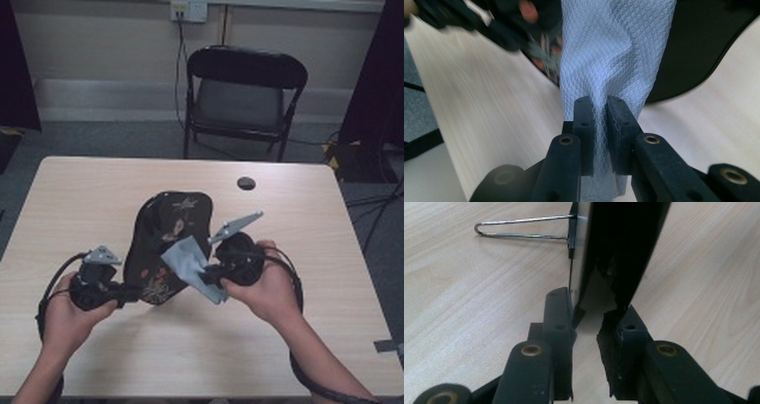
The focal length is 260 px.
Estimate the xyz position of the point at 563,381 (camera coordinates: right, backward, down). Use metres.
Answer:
(-0.006, -0.079, 0.024)

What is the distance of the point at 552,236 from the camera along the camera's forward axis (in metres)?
0.203

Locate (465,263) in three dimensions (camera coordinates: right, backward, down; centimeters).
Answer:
(-8.2, -17.4, -2.8)

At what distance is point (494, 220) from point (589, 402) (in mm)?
148

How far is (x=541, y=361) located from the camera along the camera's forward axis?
0.068 metres

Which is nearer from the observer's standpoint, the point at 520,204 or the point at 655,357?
the point at 655,357

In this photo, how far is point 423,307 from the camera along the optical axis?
0.155 meters

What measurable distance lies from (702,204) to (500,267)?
0.218m

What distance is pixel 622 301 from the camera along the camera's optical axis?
0.076 metres

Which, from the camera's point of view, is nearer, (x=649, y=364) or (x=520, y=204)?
(x=649, y=364)

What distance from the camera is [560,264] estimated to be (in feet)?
0.646

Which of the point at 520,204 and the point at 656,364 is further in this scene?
the point at 520,204

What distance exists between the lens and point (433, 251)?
170 mm

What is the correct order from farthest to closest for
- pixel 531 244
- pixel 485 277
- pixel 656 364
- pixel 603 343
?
pixel 531 244, pixel 485 277, pixel 603 343, pixel 656 364

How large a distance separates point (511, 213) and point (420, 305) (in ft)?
0.321

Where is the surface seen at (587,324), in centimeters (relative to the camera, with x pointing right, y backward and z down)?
(0.2, -8.6, 0.7)

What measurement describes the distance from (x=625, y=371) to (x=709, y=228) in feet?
0.767

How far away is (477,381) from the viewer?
0.490ft

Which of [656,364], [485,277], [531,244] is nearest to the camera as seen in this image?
[656,364]

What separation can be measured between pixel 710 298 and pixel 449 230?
0.707 ft

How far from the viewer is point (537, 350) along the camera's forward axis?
73 mm

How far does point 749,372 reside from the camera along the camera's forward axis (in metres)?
0.211

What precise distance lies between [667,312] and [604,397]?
8.4 centimetres
